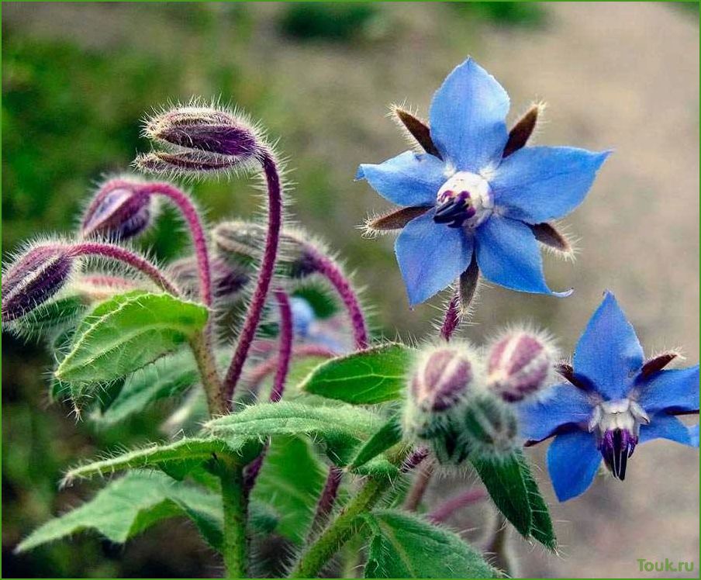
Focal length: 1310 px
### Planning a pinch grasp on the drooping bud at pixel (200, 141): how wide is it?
0.7 cm

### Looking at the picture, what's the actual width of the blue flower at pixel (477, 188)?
2.2 cm

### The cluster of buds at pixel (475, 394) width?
1.4 cm

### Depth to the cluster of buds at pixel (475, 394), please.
11.3 cm

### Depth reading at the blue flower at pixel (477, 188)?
12.7 cm

